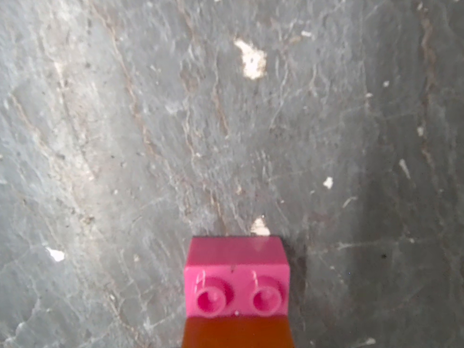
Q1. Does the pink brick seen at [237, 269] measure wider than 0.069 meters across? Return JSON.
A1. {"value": false}

